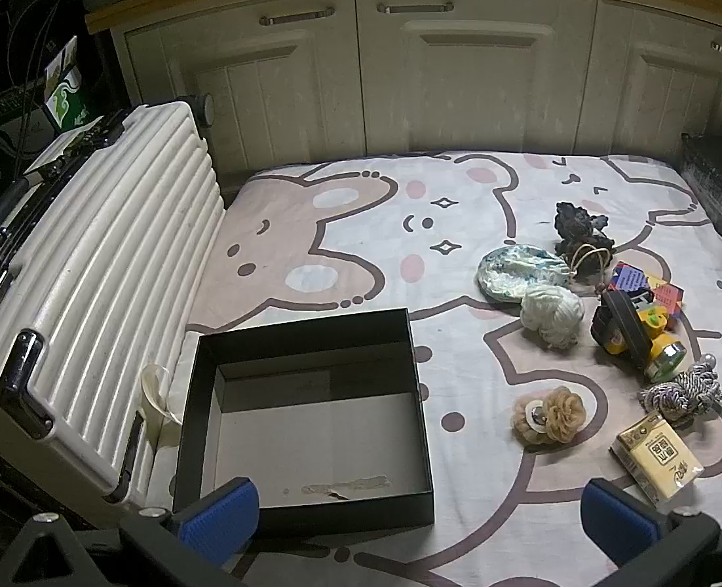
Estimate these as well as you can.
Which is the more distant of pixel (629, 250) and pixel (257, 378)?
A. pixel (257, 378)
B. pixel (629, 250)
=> B
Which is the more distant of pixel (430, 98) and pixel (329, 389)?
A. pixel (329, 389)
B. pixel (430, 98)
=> B
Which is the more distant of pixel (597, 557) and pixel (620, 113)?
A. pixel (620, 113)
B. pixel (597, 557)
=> A
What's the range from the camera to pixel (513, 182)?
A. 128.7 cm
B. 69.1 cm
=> B
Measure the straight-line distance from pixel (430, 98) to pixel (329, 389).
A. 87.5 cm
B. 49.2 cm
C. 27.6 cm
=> B
